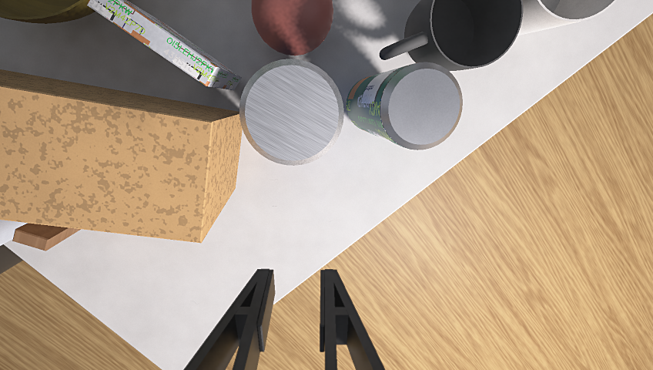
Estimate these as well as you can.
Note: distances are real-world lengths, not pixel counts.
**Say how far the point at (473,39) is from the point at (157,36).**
About 275 mm

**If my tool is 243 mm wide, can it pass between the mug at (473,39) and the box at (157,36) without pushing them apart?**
Nope

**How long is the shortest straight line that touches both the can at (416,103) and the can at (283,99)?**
About 20 mm

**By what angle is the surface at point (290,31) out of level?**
About 36 degrees

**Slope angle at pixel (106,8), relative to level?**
About 0 degrees

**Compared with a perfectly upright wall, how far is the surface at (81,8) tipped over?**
About 2 degrees

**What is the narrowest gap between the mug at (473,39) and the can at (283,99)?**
About 56 mm

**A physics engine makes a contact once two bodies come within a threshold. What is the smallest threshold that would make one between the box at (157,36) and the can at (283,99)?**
About 21 mm

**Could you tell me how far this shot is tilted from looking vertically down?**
About 16 degrees

